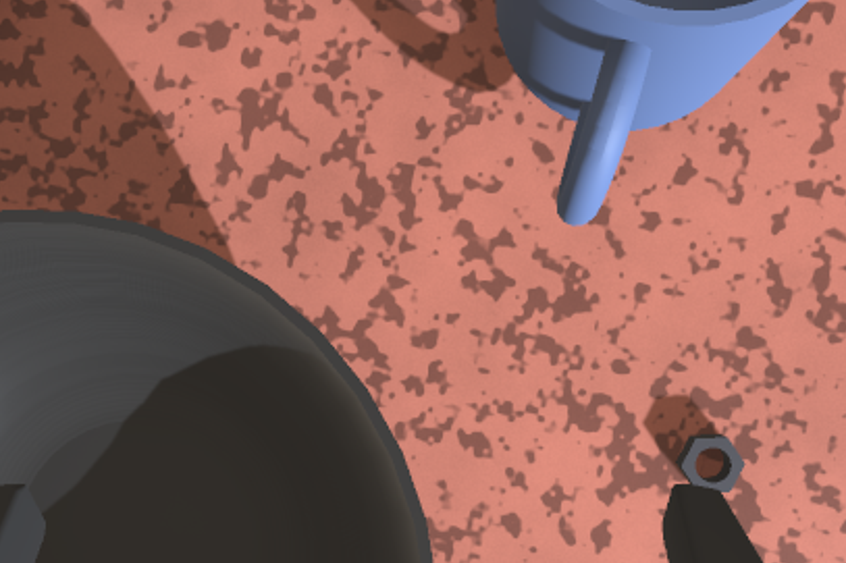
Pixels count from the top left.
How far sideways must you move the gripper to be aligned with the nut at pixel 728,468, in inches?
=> 3.8 in right.
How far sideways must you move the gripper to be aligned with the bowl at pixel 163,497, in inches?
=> 2.9 in left.
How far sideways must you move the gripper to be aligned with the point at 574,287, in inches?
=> 2.1 in right.
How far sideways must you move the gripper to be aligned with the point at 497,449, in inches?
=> 1.2 in right.
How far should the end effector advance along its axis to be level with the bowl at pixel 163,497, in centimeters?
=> 10.4 cm.
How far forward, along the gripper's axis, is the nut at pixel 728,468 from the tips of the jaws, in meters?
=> 0.102 m.
